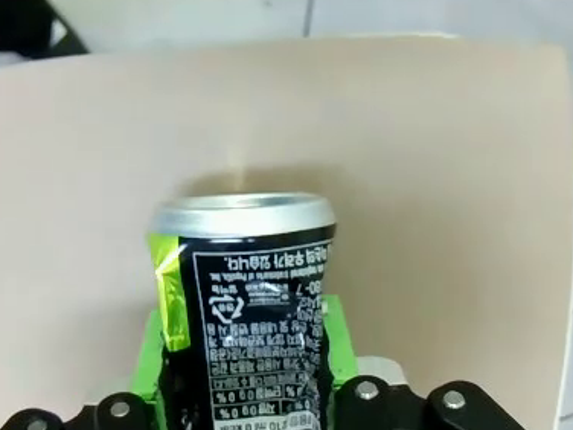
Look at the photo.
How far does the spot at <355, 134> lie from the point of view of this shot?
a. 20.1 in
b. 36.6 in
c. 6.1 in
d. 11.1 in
c.
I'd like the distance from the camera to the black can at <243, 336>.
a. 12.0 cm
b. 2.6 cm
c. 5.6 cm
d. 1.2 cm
a.
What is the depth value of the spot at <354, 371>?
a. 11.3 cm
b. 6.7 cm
a.
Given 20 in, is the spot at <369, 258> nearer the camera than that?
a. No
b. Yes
b.
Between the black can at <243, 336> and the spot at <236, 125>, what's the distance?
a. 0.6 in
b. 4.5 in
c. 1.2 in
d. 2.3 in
d.
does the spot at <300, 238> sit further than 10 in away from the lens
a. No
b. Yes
a.
